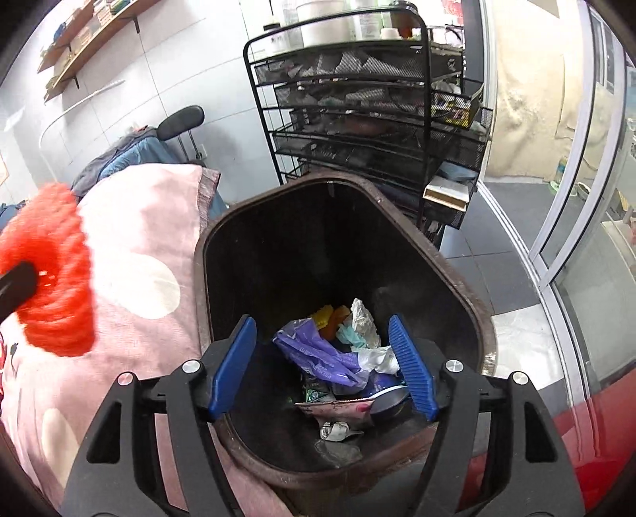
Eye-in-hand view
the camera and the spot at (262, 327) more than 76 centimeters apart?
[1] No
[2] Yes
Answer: [1] No
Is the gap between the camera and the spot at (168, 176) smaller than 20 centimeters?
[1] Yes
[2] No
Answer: [2] No
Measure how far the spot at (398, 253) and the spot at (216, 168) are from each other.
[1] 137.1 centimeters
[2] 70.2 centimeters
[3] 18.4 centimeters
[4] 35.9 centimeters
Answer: [1] 137.1 centimeters
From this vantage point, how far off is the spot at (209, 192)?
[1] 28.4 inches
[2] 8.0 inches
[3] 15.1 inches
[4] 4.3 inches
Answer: [3] 15.1 inches
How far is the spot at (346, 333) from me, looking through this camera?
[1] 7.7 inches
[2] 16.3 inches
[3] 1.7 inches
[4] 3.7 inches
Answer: [2] 16.3 inches
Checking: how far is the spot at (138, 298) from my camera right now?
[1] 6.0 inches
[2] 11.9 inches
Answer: [1] 6.0 inches
